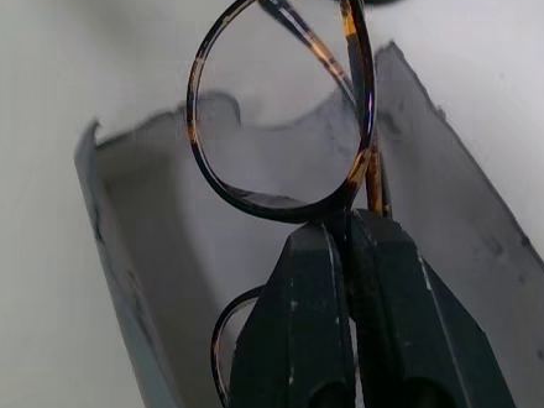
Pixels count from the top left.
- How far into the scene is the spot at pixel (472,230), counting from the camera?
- Roughly 171 mm.
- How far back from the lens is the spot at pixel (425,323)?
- Around 64 mm.
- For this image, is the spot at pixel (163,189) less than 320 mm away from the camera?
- yes
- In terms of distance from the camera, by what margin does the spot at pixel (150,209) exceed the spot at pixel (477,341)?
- Roughly 107 mm.
